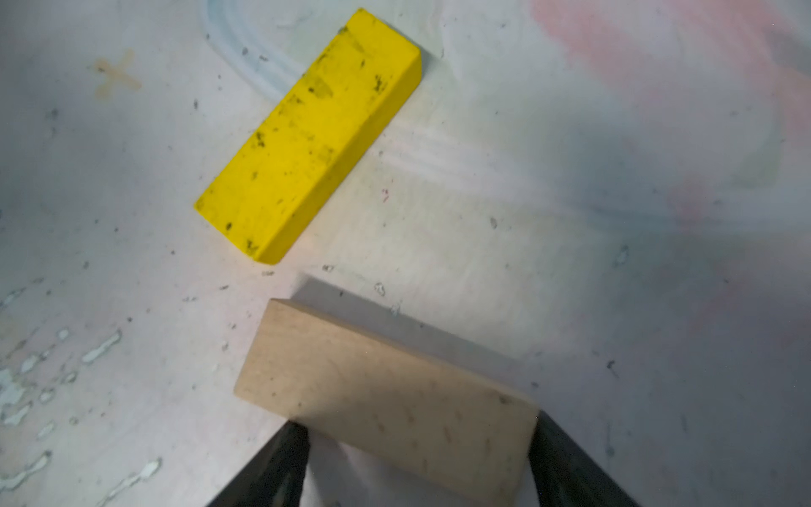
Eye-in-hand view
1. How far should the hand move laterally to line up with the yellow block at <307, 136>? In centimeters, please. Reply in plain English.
Just about 3.7 centimeters to the left.
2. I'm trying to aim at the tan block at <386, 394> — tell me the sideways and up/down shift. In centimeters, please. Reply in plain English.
Move 0.7 centimeters to the left and 1.7 centimeters up.
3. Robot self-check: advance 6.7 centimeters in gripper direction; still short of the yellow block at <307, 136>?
No.
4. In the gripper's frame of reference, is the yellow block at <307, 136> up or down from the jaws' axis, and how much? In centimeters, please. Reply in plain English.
8.0 centimeters up in the wrist view.
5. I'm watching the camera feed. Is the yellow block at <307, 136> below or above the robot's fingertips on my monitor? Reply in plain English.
The yellow block at <307, 136> appears above the robot's fingertips in the picture.
